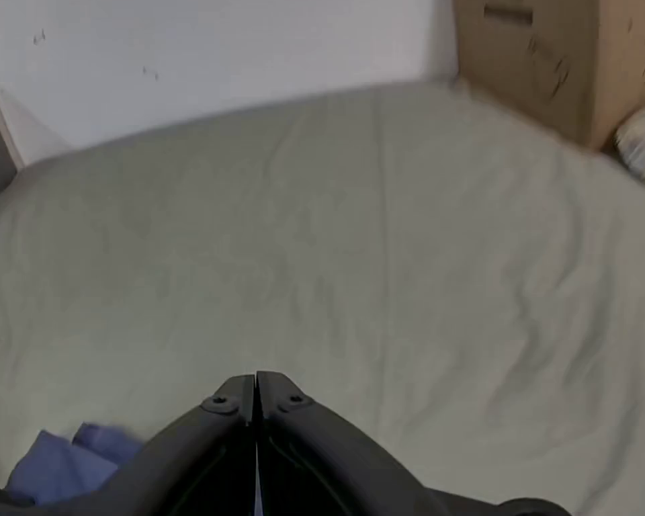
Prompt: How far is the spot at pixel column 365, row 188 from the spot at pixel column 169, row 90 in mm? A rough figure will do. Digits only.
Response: 765

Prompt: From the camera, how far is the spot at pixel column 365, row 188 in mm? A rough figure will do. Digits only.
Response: 560

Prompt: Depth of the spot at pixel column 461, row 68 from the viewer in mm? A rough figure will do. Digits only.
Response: 1015

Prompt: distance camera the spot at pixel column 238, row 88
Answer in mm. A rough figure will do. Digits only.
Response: 1008

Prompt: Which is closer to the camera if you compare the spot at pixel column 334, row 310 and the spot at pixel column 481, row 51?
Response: spot at pixel column 334, row 310

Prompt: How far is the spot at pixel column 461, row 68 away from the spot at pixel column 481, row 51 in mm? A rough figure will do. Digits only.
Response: 155

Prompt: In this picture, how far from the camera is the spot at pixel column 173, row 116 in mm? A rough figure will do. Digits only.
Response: 1032

